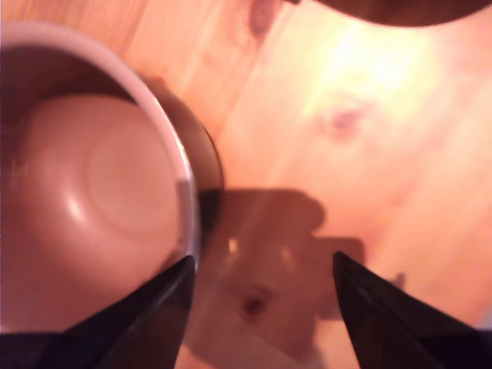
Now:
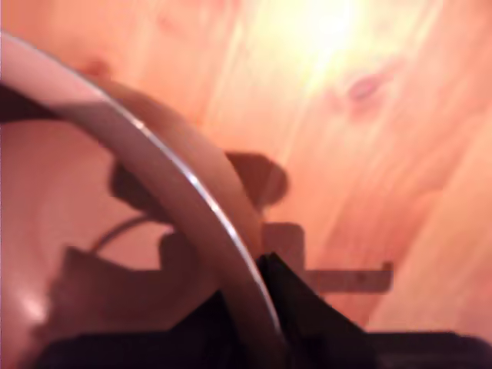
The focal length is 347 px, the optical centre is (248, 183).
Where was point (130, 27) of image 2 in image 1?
[183, 59]
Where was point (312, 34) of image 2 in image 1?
[309, 76]
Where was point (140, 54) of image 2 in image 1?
[187, 78]
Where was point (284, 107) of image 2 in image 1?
[284, 127]
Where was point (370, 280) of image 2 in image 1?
hidden
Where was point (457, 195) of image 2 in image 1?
[414, 213]
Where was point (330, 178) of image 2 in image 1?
[313, 185]
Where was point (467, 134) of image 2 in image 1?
[425, 165]
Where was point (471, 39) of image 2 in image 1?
[431, 92]
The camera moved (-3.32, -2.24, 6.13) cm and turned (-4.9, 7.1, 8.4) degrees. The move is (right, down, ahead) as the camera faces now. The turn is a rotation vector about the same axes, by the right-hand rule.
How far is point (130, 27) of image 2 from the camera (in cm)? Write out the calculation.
In image 1: (183, 59)
Lens distortion: small
Corrected for the turn = (183, 59) rotated by (4.9, -7.1, -8.4) degrees = (113, 34)
Disparity in x = 113 - 130 = -17 px
Pixels from centre = 113 - 248 = -135 px
Depth = (focal length · move right - pixels from centre · move ahead) / disparity = (347 · (-3.32) - (-135) · 6.13) / (-17) = (-1152.04 - (-827.55)) / (-17) = -324.49 / (-17) = 19.1 cm
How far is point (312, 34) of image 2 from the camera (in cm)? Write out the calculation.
In image 1: (309, 76)
Lens distortion: small
Corrected for the turn = (309, 76) rotated by (4.9, -7.1, -8.4) degrees = (248, 39)
Disparity in x = 248 - 312 = -64 px
Pixels from centre = 248 - 248 = 0 px
Depth = (focal length · move right - pixels from centre · move ahead) / disparity = (347 · (-3.32) - 0 · 6.13) / (-64) = (-1152.04 - 0) / (-64) = -1152.04 / (-64) = 18.0 cm
